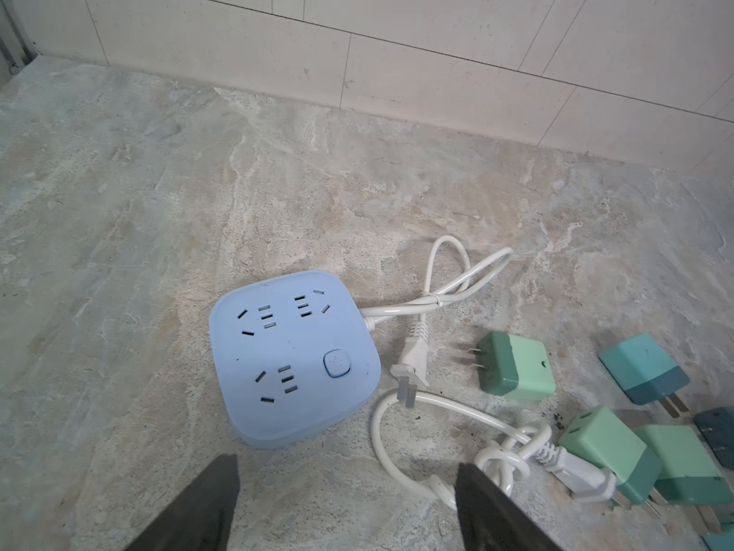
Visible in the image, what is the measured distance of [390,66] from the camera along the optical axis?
43.7 cm

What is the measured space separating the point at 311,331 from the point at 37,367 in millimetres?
169

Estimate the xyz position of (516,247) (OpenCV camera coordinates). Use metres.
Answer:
(0.163, -0.027, 0.351)

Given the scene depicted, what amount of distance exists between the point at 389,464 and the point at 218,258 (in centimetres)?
19.5

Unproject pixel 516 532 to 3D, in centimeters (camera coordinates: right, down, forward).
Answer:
(3.2, 5.1, 6.5)

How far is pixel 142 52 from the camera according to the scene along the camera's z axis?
0.39m

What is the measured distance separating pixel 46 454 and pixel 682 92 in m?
0.81

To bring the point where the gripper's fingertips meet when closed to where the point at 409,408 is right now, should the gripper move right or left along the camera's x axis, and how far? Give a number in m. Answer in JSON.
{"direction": "right", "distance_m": 0.037}

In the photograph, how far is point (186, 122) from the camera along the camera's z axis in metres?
0.34

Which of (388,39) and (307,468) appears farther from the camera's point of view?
(388,39)

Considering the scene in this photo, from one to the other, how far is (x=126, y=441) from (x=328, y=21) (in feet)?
1.49

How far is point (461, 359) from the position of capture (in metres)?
0.25

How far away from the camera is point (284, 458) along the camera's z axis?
0.18 m

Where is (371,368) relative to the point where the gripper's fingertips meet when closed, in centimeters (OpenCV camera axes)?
(0.9, 0.0, 10.3)

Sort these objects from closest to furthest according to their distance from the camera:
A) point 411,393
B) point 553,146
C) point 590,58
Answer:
point 411,393, point 590,58, point 553,146

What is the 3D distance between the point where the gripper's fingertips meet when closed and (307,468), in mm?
109

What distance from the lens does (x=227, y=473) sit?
0.252 feet

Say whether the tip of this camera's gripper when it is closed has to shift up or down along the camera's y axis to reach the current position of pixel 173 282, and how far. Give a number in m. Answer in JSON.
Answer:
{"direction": "up", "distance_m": 0.051}

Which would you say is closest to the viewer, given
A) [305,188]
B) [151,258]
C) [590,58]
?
[151,258]

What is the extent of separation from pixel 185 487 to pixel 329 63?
46.3 cm

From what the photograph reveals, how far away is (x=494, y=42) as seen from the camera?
0.43m

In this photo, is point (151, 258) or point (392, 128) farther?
point (392, 128)

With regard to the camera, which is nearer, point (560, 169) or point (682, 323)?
point (682, 323)

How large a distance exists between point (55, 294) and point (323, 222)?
21.0 centimetres

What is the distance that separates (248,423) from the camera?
0.16 m

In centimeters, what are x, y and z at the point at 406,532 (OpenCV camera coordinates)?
(2.3, 14.1, 17.5)

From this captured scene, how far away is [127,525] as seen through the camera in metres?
0.14
